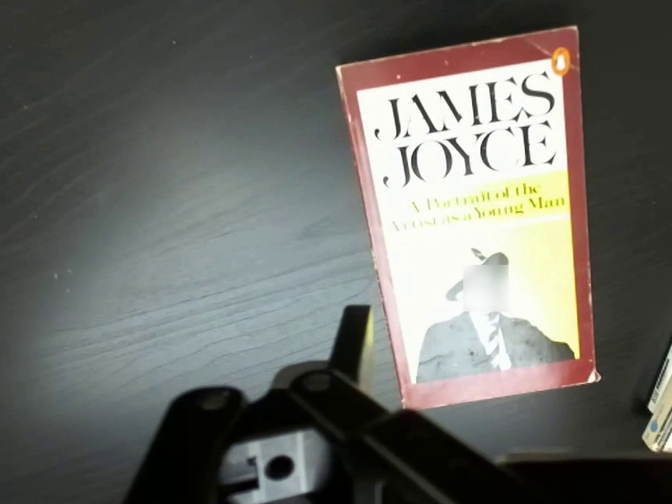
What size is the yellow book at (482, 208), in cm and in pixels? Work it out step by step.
Real size ~ 17.5 cm
Endpoints: (456, 46), (513, 395)
Apparent size = sqrt((513 - 456)**2 + (395 - 46)**2) = 354 px
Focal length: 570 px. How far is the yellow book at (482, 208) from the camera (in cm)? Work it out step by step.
Distance = focal length * real size / apparent size = 570 * 17.5 / 354 = 28.2 cm
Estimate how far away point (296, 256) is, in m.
0.295
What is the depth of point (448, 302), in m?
0.281
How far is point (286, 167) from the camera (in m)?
0.278
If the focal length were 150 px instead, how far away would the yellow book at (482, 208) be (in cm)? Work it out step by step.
Distance = focal length * real size / apparent size = 150 * 17.5 / 354 = 7.4 cm
